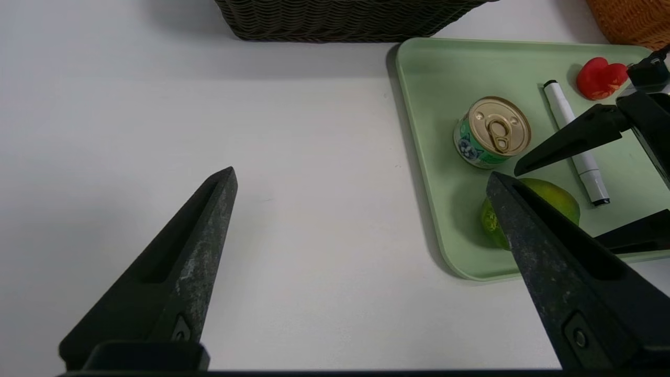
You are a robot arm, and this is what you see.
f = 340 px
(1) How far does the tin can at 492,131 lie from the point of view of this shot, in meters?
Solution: That's 0.318 m.
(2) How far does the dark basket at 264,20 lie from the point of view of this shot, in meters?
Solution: That's 0.314 m.
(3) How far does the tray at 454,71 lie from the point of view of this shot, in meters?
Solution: That's 0.384 m.
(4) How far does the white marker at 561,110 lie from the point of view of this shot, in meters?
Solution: That's 0.376 m.
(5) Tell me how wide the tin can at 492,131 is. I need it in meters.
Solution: It measures about 0.075 m.
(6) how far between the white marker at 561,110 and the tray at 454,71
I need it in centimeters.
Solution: About 12.8 cm apart.
